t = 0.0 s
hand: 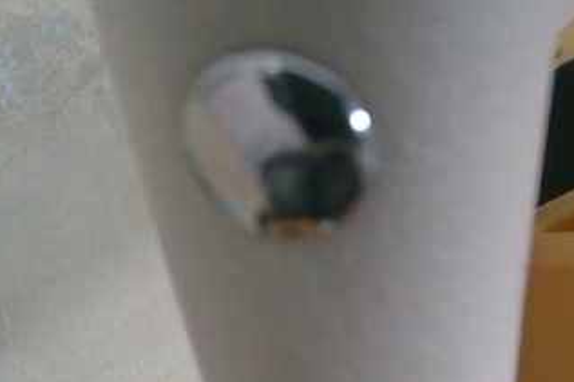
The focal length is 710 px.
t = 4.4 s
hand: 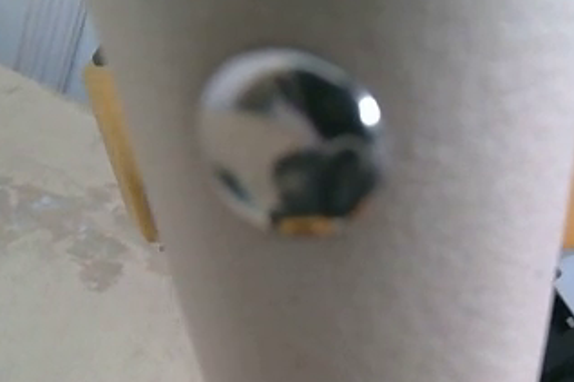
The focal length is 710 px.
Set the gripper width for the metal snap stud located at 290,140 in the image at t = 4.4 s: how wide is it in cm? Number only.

1.0

